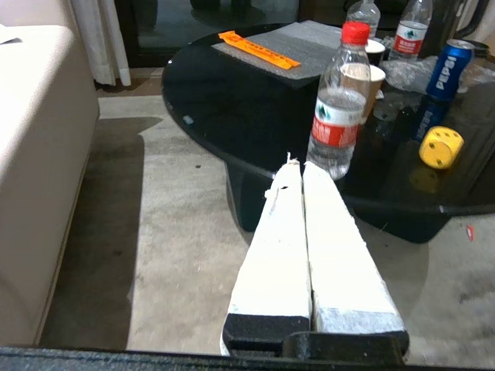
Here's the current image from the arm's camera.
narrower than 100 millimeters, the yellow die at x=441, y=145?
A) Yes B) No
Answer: A
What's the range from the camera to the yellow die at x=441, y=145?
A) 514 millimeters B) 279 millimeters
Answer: A
